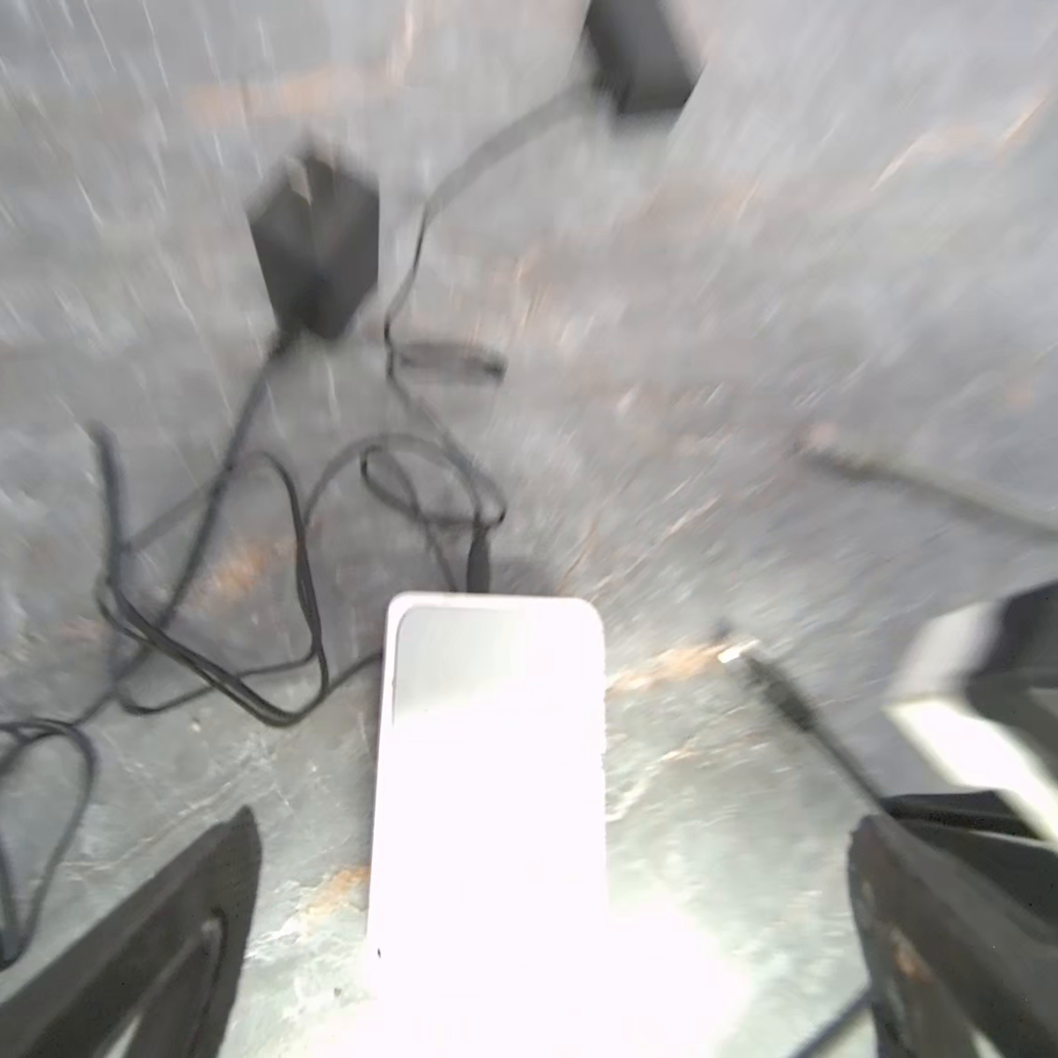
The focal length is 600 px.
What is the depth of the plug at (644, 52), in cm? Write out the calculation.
Physical span ~ 3.6 cm
Endpoints: (598, 65), (678, 44)
Span in pixels = sqrt((678 - 598)**2 + (65 - 44)**2) = 83 px
Depth = focal length * physical span / span in pixels = 600 * 3.6 / 83 = 26.0 cm
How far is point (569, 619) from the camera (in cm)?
20.0
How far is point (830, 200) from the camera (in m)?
0.307
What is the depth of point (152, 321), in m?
0.207
